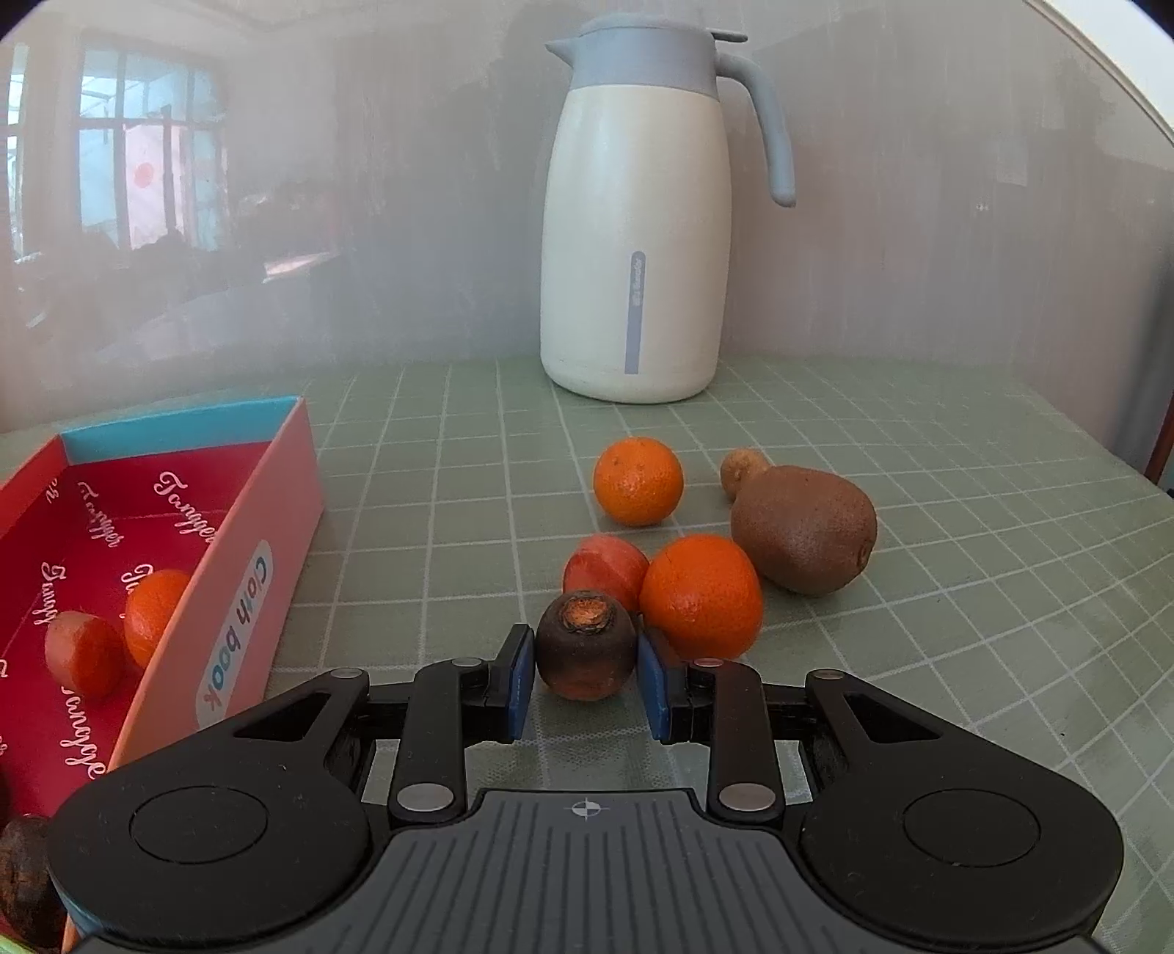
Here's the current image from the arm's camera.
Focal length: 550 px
Prompt: Find the true width of the small orange at pixel (x=637, y=481). Use a full sentence.
Response: The small orange at pixel (x=637, y=481) is roughly 0.04 m across.

Prompt: Is the orange-red fruit at pixel (x=605, y=564) nearer the camera than the dark wrinkled fruit at pixel (x=585, y=641), or is it the reverse? Use a full sentence.
Response: Of the orange-red fruit at pixel (x=605, y=564) and the dark wrinkled fruit at pixel (x=585, y=641), the lower depth value goes to the dark wrinkled fruit.

Prompt: What depth would a depth sensor at the camera report for the small orange at pixel (x=637, y=481)? Use a full sentence.
Response: Seen from the camera, the small orange at pixel (x=637, y=481) lies at a depth of 0.22 m.

